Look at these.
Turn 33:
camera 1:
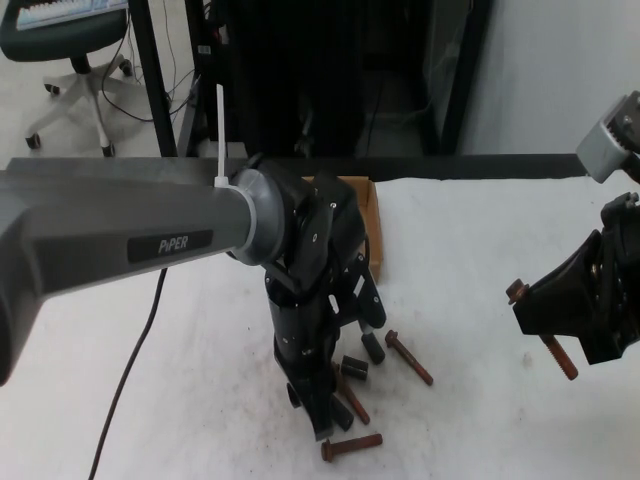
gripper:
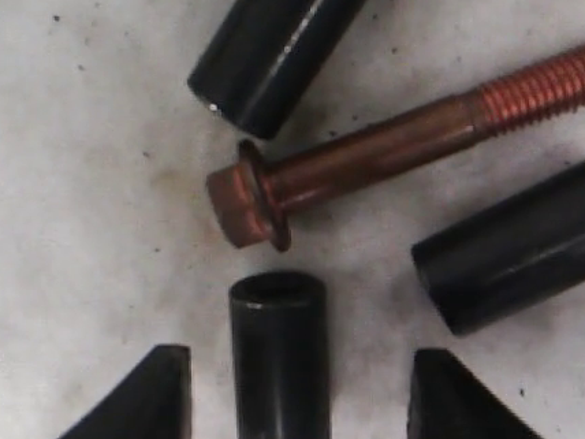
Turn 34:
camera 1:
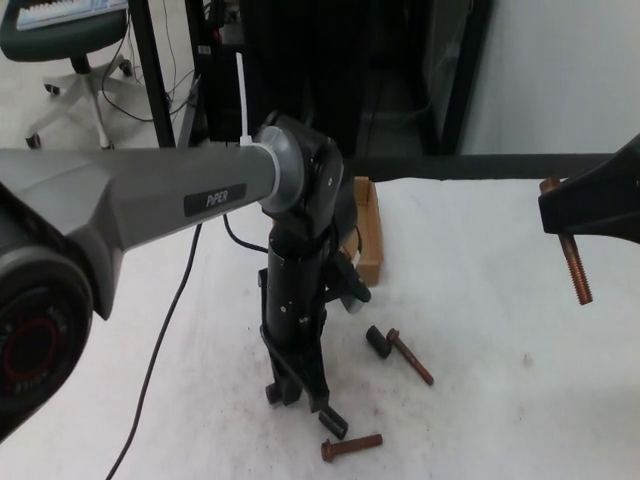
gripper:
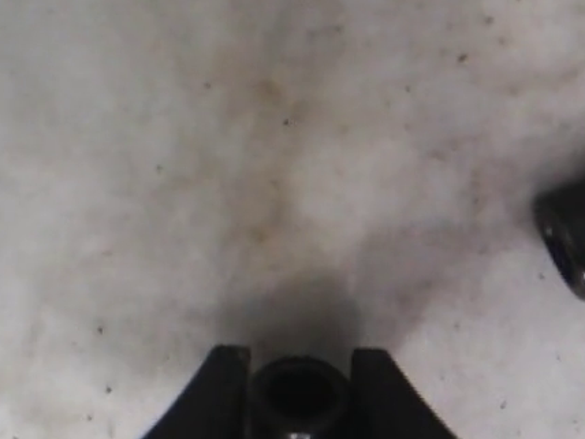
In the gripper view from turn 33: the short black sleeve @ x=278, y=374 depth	4.7 inches.
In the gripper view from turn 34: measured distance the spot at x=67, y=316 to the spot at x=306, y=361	1.7 inches.
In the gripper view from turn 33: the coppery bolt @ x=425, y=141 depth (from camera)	4.4 inches.
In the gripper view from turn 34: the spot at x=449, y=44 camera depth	4.0 inches.
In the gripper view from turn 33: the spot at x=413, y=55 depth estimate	4.6 inches.
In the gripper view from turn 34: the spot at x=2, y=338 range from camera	4.8 inches.
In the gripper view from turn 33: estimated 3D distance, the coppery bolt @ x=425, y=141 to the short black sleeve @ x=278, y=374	1.9 inches.
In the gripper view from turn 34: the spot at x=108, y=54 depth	3.9 inches.
